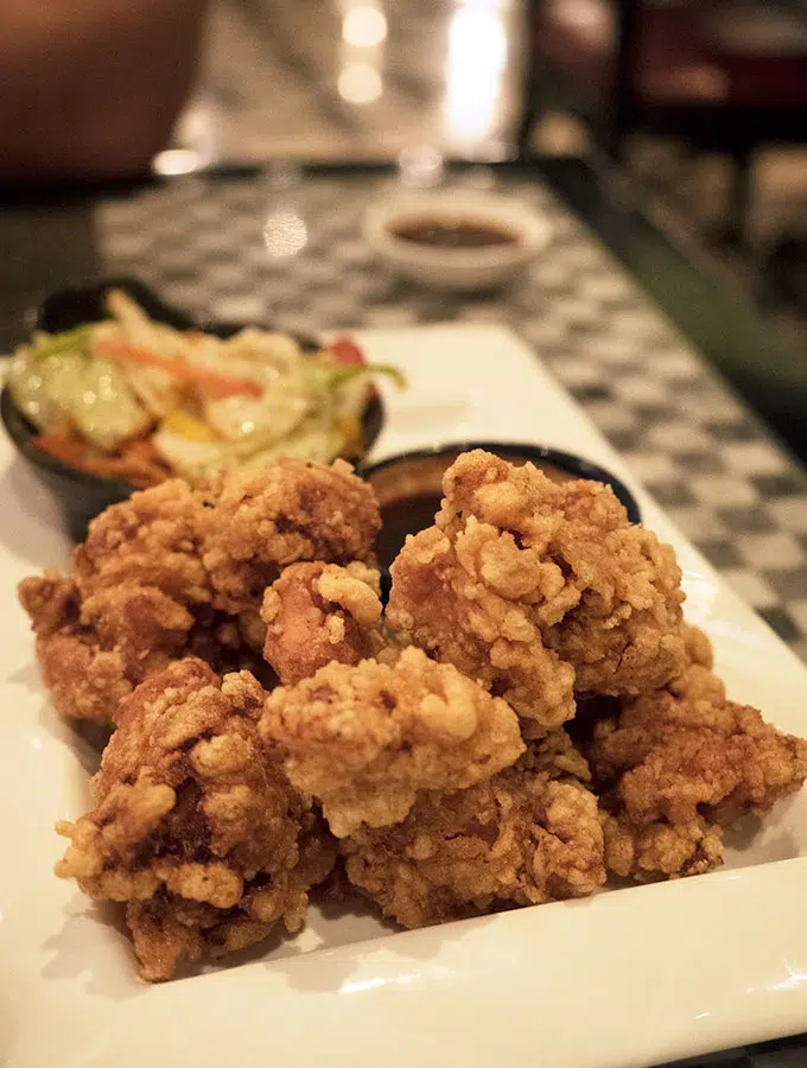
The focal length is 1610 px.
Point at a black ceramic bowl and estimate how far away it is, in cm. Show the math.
Position in the image: (425, 480)
Opposite edges: (377, 496), (610, 472)
Size in the image = sqrt((610 - 377)^2 + (496 - 472)^2) = 234 px
Real size: about 6.3 cm
Distance from the camera = focal length * real size / size in the image = 1610 * 6.3 / 234 = 43.3 cm
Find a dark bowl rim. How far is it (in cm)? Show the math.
Position in the image: (527, 451)
Opposite edges: (358, 465), (631, 491)
Size in the image = sqrt((631 - 358)^2 + (491 - 465)^2) = 274 px
Real size: about 7.4 cm
Distance from the camera = focal length * real size / size in the image = 1610 * 7.4 / 274 = 43.5 cm
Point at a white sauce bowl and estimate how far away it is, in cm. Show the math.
Position in the image: (456, 258)
Opposite edges: (366, 234), (546, 241)
Size in the image = sqrt((546 - 366)^2 + (241 - 234)^2) = 180 px
Real size: about 7.1 cm
Distance from the camera = focal length * real size / size in the image = 1610 * 7.1 / 180 = 63.5 cm
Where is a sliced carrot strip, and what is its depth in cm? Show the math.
Position in the image: (183, 370)
Opposite edges: (96, 343), (261, 395)
Size in the image = sqrt((261 - 96)^2 + (395 - 343)^2) = 173 px
Real size: about 5.2 cm
Distance from the camera = focal length * real size / size in the image = 1610 * 5.2 / 173 = 48.4 cm
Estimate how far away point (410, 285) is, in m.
0.638
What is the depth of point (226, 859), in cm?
34.1
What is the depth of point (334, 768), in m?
0.325
